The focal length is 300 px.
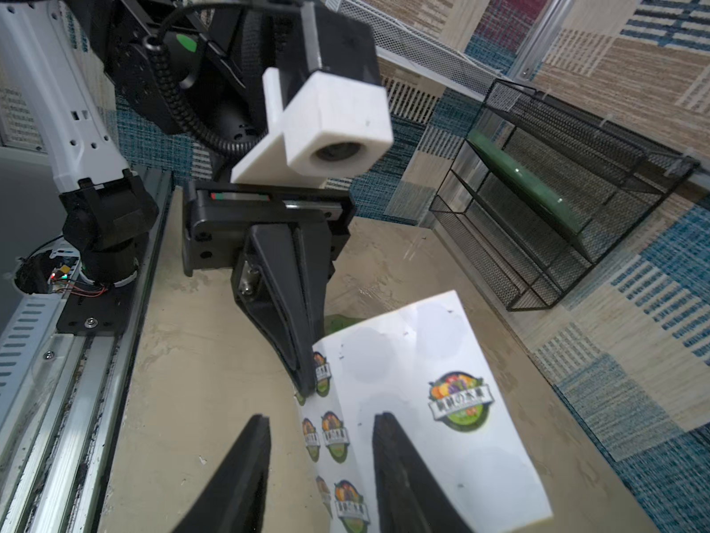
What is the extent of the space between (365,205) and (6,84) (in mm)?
772

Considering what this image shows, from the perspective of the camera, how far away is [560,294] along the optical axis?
25.58 inches

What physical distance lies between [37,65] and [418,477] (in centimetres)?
43.7

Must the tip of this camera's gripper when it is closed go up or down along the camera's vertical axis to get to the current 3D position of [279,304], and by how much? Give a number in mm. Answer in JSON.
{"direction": "up", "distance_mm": 32}

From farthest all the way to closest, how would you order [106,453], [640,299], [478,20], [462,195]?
[462,195], [478,20], [640,299], [106,453]

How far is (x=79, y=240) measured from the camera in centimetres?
32.2

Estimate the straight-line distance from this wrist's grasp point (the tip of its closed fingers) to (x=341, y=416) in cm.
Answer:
3.2

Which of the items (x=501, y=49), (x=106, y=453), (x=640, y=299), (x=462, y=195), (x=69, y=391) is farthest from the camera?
(x=462, y=195)

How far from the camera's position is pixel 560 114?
63.4cm

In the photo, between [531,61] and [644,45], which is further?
[531,61]

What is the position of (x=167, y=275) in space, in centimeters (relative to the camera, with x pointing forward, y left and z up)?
(44.9, 30.1, -1.3)

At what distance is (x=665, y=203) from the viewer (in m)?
0.541

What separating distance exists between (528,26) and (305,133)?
854 millimetres

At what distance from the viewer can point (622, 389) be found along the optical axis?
0.571m

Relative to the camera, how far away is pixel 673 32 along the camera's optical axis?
1.769 ft

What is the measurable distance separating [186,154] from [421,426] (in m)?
0.720

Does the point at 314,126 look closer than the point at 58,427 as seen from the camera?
Yes

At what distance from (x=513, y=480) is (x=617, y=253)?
25.64 inches

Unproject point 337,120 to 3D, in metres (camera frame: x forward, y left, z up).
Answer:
(0.098, 0.006, 0.045)

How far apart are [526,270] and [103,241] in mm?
782

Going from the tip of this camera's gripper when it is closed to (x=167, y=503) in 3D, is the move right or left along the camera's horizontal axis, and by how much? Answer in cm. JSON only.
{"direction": "left", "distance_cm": 17.1}

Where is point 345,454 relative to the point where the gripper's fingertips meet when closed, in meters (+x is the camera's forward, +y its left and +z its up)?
(0.030, -0.005, -0.023)

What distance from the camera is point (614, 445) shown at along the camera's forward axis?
574 millimetres

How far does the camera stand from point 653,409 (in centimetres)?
53.9

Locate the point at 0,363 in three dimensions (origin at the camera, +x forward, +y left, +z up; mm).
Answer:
(281, 383, -97)

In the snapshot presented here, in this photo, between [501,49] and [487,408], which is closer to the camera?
[487,408]

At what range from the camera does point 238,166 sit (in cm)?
14.9
